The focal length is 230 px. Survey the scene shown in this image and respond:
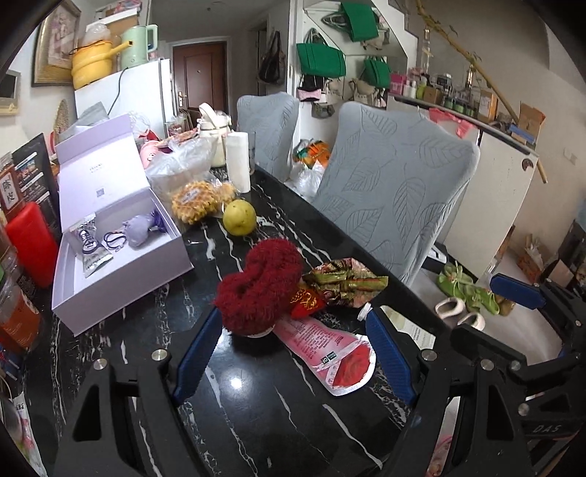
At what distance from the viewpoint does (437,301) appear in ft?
3.698

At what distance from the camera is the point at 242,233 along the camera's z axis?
1.113 ft

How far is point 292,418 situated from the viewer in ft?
0.525

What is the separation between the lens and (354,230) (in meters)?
0.596

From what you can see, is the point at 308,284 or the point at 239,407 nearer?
the point at 239,407

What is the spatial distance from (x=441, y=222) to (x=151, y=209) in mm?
634

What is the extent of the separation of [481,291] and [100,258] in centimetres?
182.1

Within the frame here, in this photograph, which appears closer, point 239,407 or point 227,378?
point 239,407

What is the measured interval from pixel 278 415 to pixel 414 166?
551mm

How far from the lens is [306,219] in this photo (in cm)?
40.1

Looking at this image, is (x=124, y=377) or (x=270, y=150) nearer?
(x=124, y=377)

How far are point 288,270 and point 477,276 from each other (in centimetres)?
165.1

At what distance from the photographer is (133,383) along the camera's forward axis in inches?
2.18

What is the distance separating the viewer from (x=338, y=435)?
14.6cm

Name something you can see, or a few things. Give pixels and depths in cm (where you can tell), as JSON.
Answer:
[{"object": "jars", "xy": [15, 293]}, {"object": "red fuzzy heart cushion", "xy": [258, 286], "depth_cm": 20.1}, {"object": "white tube", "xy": [414, 332]}, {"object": "red packet", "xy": [307, 301], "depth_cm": 22.9}, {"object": "pink pouch", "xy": [326, 351], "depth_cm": 20.3}]

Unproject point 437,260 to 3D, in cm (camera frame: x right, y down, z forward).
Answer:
(93.0, 7.9, 122.2)

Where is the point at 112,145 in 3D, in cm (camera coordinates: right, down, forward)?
(-43.8, -25.2, 37.7)

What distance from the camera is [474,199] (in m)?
1.043
